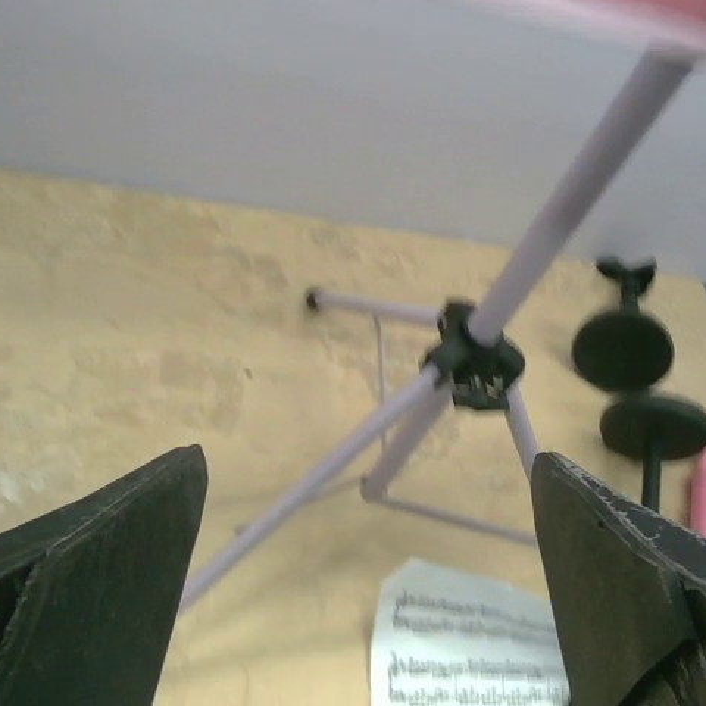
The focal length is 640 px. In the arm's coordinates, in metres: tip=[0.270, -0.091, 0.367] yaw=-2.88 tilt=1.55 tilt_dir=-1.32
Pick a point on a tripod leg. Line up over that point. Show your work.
Tripod leg: at (419, 390)
Spot straight below the gripper: below the picture
Gap right in the picture ≈ 0.071 m
Gap up in the picture ≈ 0.139 m
Picture right, in the arm's axes = (cos(yaw), sin(yaw)) = (cos(-2.88), sin(-2.88)) = (-0.966, -0.259)
Picture up, in the arm's axes = (-sin(yaw), cos(yaw)) = (0.259, -0.966)
Move = gap right · picture right + gap up · picture up = 0.071 · (-0.966, -0.259) + 0.139 · (0.259, -0.966) = (-0.033, -0.153) m
Goal = tip + move = (0.270, -0.091) + (-0.033, -0.153) = (0.237, -0.244) m
Distance to move = √((-0.033)² + (-0.153)²) = 0.157 m
Lined up already (within 0.02 m)? 0.157 ≥ 0.02, so no
